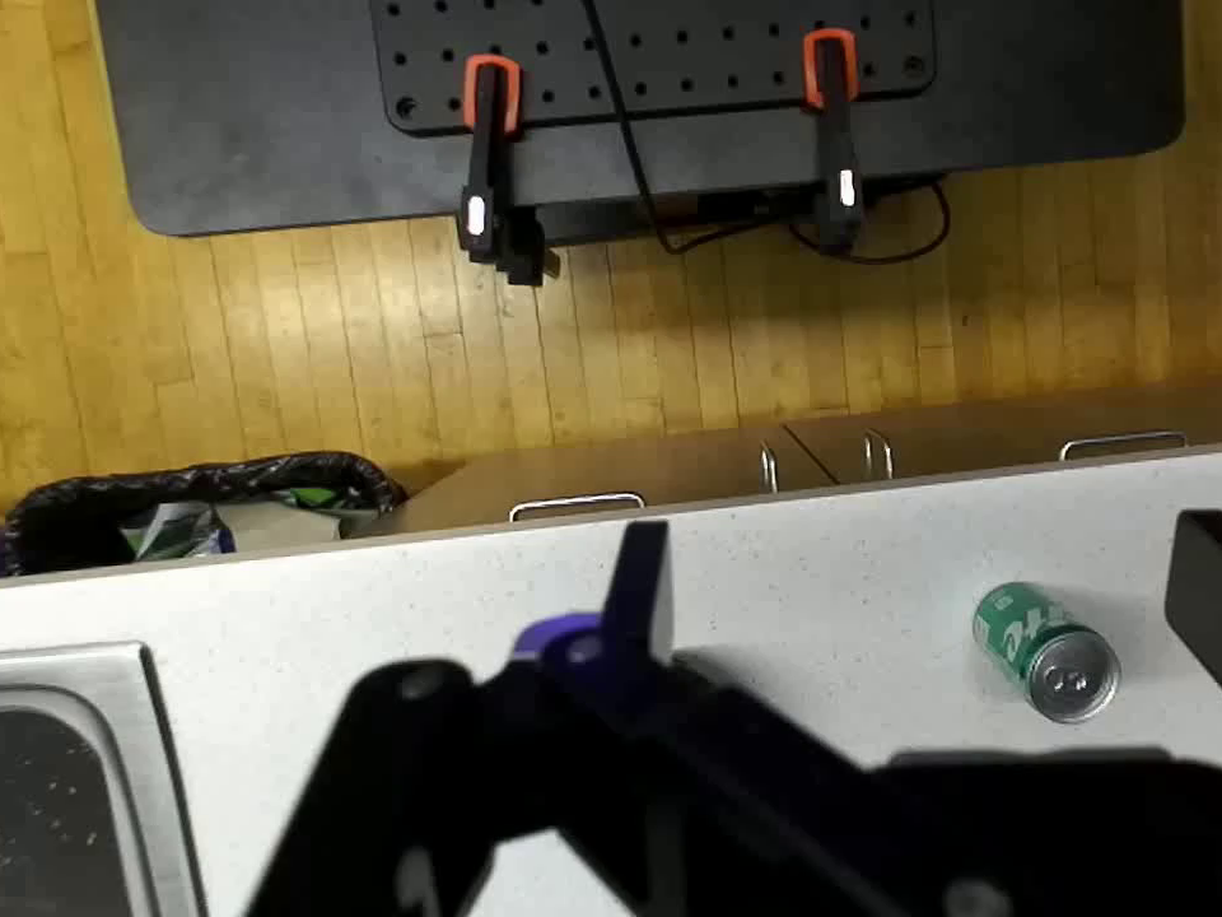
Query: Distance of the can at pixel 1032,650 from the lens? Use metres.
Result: 0.536
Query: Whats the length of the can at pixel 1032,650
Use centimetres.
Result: 10.5
